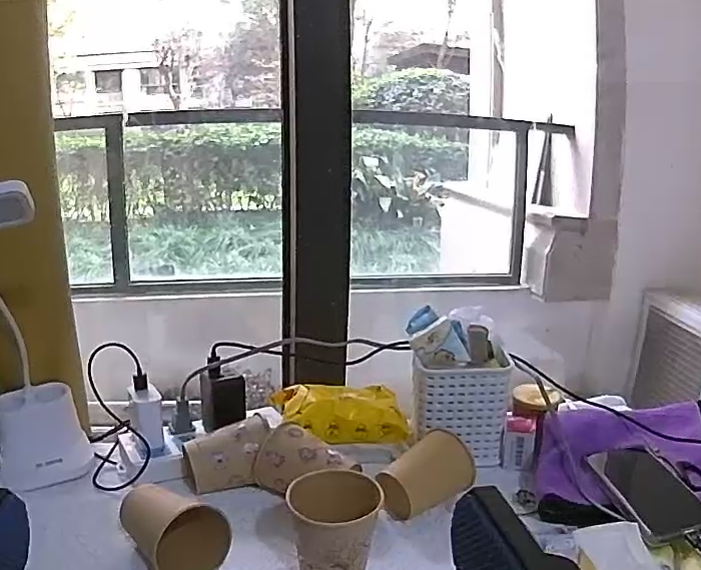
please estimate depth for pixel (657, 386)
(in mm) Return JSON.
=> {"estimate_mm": 2258}
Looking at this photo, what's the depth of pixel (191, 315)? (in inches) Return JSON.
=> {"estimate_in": 82.1}
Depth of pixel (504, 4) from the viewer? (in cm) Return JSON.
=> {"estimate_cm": 224.0}
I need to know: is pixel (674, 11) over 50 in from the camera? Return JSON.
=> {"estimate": true}
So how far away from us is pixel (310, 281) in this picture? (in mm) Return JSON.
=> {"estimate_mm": 726}
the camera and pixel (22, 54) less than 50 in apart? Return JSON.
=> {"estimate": true}
